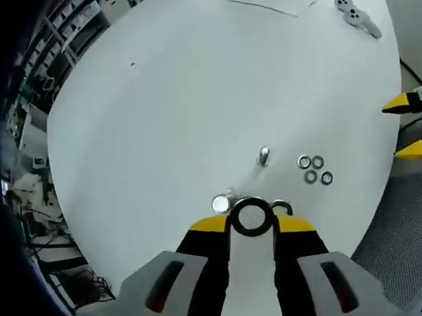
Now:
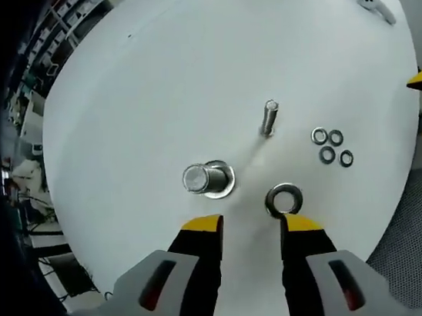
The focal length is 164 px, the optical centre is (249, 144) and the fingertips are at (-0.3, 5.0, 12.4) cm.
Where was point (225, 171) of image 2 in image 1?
[234, 194]
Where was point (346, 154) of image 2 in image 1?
[326, 175]
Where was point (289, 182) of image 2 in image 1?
[281, 199]
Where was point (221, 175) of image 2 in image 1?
[231, 198]
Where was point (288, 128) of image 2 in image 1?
[279, 157]
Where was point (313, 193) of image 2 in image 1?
[300, 207]
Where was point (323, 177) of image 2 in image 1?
[308, 195]
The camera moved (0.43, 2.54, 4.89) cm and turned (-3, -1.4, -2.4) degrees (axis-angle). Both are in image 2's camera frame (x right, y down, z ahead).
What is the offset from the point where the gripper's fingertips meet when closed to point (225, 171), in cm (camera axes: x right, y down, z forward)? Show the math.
Same point in image 1: (234, 194)
Lens distortion: too large to triangulate
Depth by eye ≈ 14.9 cm
Right of the camera = (x − centre x) × depth ÷ focal length = (225 − 249) × 14.9 ÷ 164 = -2.2 cm
Down from the camera = (y − centre y) × depth ÷ focal length = (171 − 144) × 14.9 ÷ 164 = 2.5 cm
From the fingertips = (right, down, depth) − fingertips = (-2.2, 2.5, 14.9) − (-0.3, 5.0, 12.4) = (-1.9, -2.5, 2.5) cm
Between the fingers? no
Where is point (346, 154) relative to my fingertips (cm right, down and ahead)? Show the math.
Same point in image 1: (326, 175)
Lens distortion: too large to triangulate
Depth by eye ≈ 15.9 cm
Right of the camera ≈ 10.8 cm
Down from the camera ≈ 1.2 cm
From the fingertips = (right, down, depth) − fingertips = (10.8, 1.2, 15.9) − (-0.3, 5.0, 12.4) = (11.1, -3.8, 3.5) cm
Between the fingers? no
